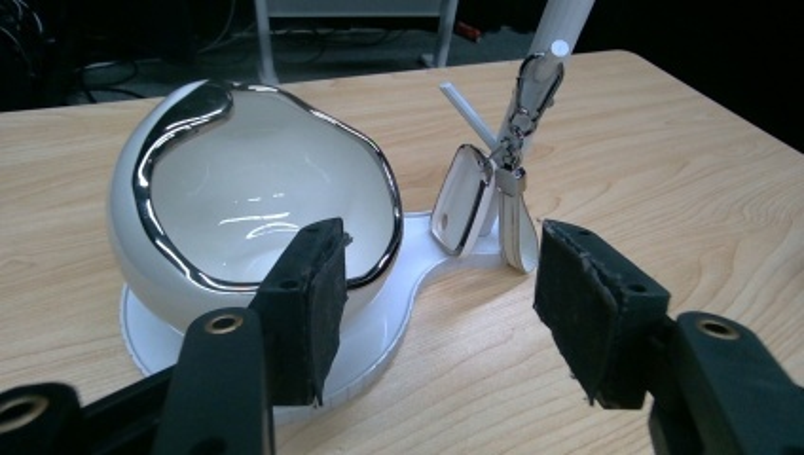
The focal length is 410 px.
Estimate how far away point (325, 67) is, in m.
1.74
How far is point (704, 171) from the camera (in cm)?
41.3
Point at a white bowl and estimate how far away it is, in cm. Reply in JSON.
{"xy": [243, 165], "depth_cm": 23.2}
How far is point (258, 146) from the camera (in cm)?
23.4
